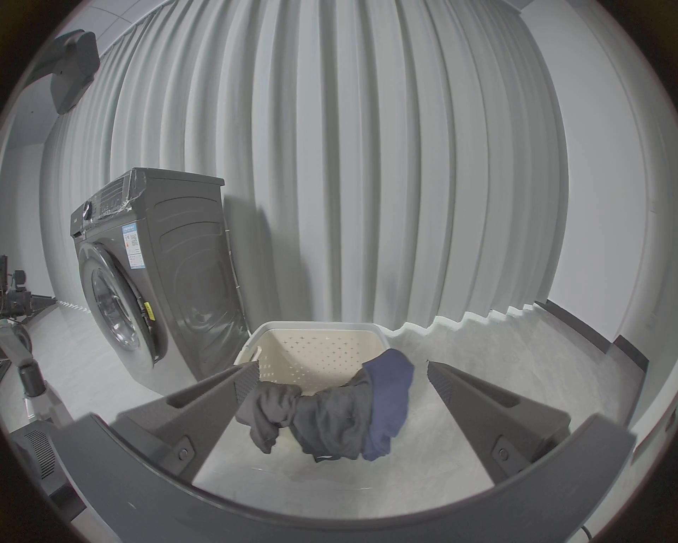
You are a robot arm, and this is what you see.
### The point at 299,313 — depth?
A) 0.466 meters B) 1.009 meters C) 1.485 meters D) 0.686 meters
B

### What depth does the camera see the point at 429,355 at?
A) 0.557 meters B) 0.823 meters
B

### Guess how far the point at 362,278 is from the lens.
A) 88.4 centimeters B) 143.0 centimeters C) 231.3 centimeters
A

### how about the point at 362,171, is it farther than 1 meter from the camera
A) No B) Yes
A

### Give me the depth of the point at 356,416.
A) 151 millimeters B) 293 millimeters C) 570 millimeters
B

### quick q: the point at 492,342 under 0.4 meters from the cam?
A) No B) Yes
A

